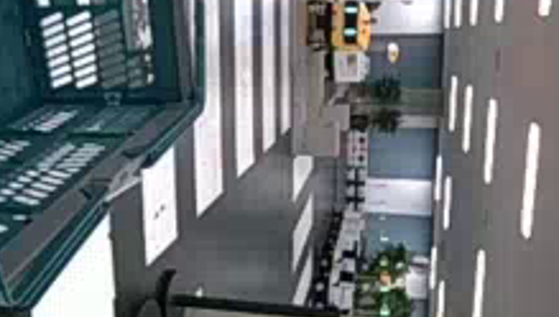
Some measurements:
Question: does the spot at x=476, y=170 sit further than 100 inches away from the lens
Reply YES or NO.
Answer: YES.

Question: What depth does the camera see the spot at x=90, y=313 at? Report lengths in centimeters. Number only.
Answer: 61

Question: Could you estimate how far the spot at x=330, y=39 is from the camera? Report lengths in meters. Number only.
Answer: 6.95

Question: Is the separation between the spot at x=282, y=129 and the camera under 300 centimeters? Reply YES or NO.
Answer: NO.

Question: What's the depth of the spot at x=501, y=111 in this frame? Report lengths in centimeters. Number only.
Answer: 773

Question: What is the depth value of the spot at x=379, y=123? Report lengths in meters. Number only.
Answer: 12.61

